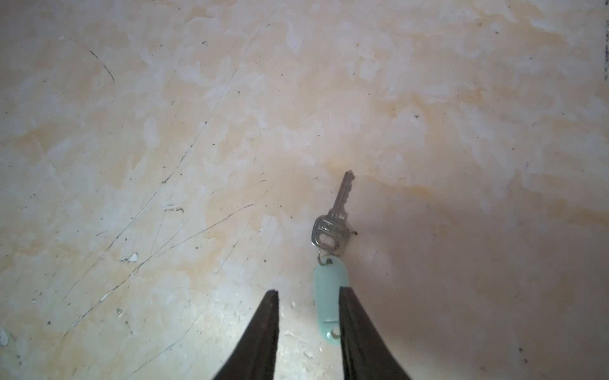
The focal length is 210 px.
Q: what is distance of point (172, 83) to the camera
A rough figure will do.
A: Somewhere near 0.18 metres.
Q: Is point (428, 297) farther from the camera than point (111, 207)? Reply YES or NO.
A: NO
Q: Quick one: depth of point (178, 116)? A rough figure will do.
A: Around 0.18 metres.
Q: What is the depth value of the keys at (331, 230)? A rough figure will do.
A: Around 0.14 metres.
